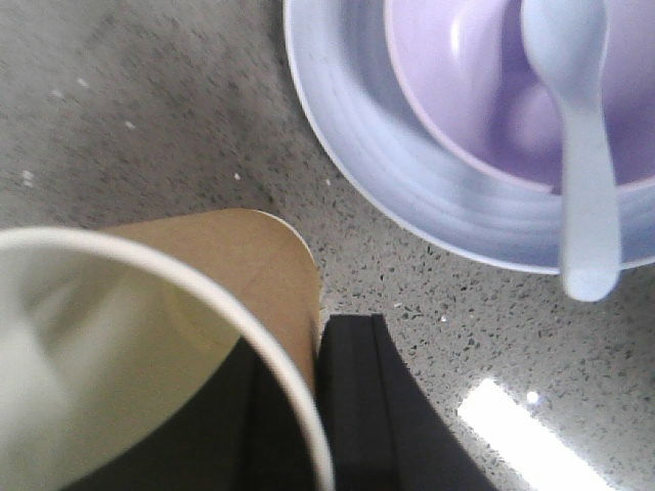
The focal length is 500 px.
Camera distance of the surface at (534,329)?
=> 23.1 centimeters
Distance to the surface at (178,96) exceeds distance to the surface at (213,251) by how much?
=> 15.8 centimeters
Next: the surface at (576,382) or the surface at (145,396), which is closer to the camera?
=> The surface at (145,396)
